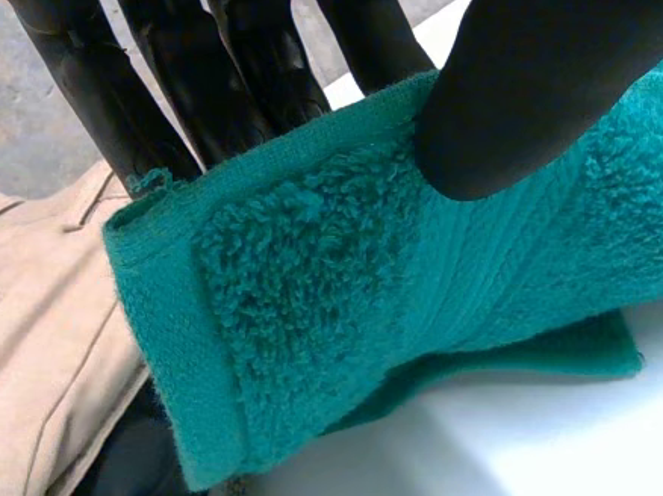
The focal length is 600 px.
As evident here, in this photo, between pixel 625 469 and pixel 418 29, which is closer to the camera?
pixel 625 469

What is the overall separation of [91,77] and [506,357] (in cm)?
18.5

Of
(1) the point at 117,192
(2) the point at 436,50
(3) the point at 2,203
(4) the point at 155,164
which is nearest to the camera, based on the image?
(4) the point at 155,164

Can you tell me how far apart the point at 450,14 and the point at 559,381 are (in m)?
0.559

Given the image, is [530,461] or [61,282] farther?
[61,282]

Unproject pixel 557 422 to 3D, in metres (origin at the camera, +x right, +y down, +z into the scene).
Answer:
(0.081, 0.063, 0.217)

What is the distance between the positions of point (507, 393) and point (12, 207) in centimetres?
31.2

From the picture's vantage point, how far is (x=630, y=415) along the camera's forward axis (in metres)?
0.208

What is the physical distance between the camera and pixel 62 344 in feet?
0.740

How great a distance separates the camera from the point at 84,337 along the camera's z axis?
0.226 m

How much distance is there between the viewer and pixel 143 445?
0.701 ft

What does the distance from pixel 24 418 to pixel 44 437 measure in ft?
0.051

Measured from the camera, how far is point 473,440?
0.229m

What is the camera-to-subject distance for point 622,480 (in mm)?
196

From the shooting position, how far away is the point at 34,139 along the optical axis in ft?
1.845

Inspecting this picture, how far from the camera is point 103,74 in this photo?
11.7 cm

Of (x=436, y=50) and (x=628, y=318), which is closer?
(x=628, y=318)

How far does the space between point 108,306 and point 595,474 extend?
0.188 metres

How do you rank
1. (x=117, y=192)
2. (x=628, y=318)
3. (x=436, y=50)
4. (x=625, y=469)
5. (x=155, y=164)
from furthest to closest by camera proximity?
(x=436, y=50)
(x=117, y=192)
(x=628, y=318)
(x=625, y=469)
(x=155, y=164)

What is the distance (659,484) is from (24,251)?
27.0cm

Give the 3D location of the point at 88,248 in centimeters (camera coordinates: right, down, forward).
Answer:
(-10.8, 0.0, 26.1)

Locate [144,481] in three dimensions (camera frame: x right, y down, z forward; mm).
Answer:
(-63, 79, 203)

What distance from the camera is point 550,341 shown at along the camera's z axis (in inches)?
9.20
